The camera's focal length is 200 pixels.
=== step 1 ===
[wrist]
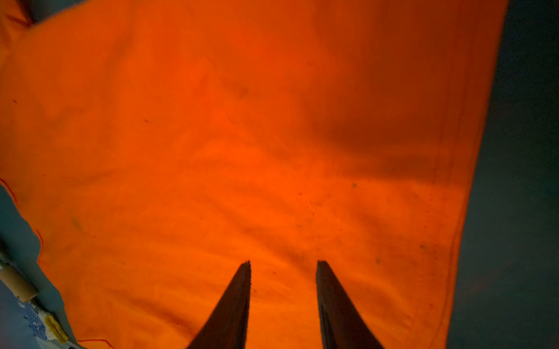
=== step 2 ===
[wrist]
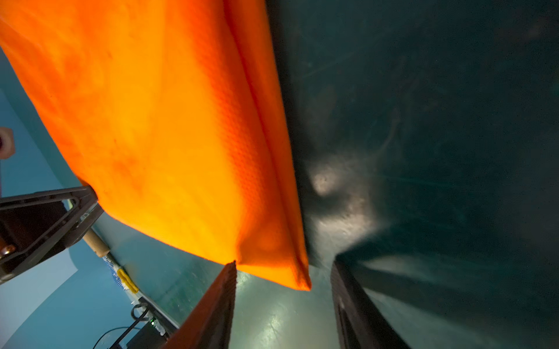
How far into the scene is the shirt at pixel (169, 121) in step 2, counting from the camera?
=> Approximately 8.2 centimeters.
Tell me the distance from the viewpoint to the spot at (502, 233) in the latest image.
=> The depth is 5.6 centimeters.
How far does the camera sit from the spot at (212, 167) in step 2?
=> That's 8.2 centimeters.
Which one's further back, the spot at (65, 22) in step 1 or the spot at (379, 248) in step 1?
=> The spot at (65, 22) in step 1 is the farther one.
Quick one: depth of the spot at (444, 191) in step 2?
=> Estimated at 5.9 centimeters.
